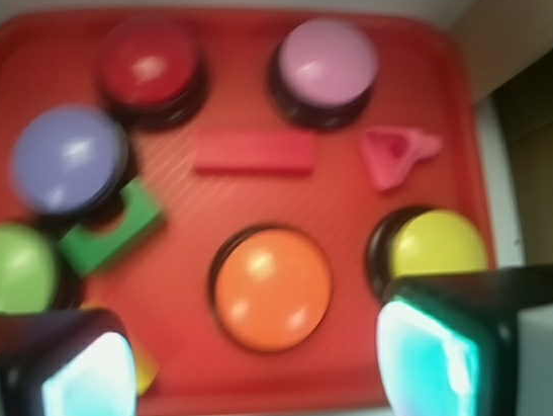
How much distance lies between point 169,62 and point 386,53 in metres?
0.190

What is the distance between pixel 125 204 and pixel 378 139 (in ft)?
0.629

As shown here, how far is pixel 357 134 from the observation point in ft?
0.906

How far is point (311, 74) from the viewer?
24.8 cm

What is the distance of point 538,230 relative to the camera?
0.273 metres

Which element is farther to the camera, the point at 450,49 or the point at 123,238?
the point at 450,49

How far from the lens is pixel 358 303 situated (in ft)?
0.810

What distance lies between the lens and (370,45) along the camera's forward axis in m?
0.295

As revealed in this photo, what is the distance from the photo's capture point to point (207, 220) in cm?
24.3

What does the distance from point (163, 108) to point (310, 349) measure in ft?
0.666

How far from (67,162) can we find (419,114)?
278mm

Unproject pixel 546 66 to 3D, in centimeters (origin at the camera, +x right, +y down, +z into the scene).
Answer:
(22.0, -11.5, 25.7)

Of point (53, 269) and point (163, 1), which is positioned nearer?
point (53, 269)

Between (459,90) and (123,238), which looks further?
(459,90)

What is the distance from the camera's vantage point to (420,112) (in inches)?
11.48

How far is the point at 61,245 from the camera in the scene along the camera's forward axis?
20.6 centimetres

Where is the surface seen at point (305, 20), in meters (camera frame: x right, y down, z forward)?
(0.025, -0.160, 0.282)

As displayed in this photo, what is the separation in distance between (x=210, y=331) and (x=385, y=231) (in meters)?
0.142

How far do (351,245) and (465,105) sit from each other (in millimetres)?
158

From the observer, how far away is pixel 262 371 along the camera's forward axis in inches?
8.94

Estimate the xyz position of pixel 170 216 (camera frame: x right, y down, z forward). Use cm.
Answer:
(-7.7, 0.6, 23.9)
